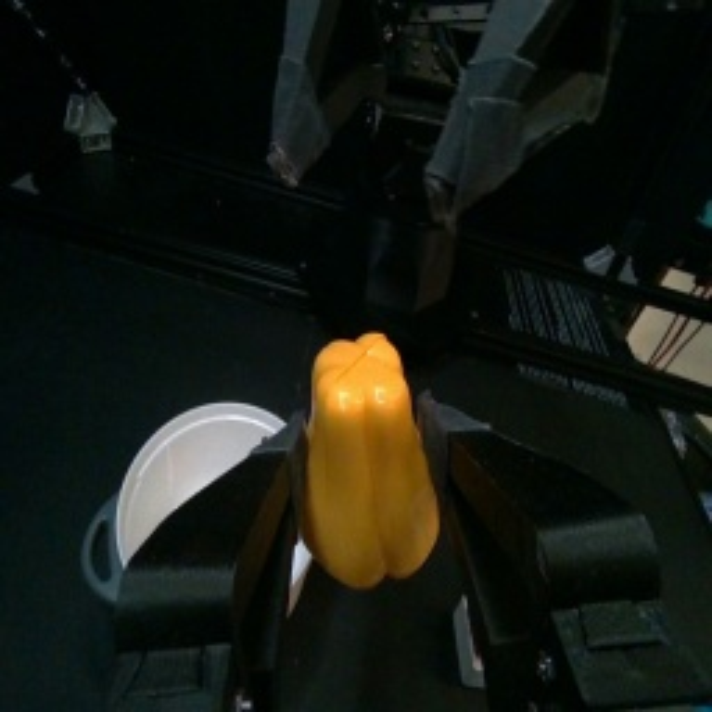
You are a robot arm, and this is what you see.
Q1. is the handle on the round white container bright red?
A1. No, the visible handle is dark grey, not bright red.

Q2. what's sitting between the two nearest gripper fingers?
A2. A shiny yellow-orange, lobed item that looks like a toy vegetable is between them.

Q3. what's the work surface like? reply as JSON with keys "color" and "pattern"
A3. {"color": "black", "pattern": "plain"}

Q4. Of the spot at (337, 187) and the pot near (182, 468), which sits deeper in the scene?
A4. The spot at (337, 187).

